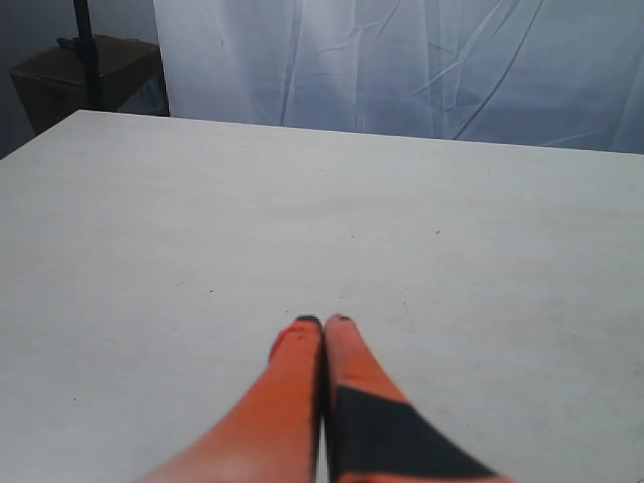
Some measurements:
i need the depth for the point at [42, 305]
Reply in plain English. The range from the camera to the point at [42, 305] is 381 mm.
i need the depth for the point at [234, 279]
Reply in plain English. The range from the camera to the point at [234, 279] is 414 mm.
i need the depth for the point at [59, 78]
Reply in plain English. The range from the camera to the point at [59, 78] is 802 mm.
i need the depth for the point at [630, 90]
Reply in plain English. The range from the camera to the point at [630, 90] is 731 mm.
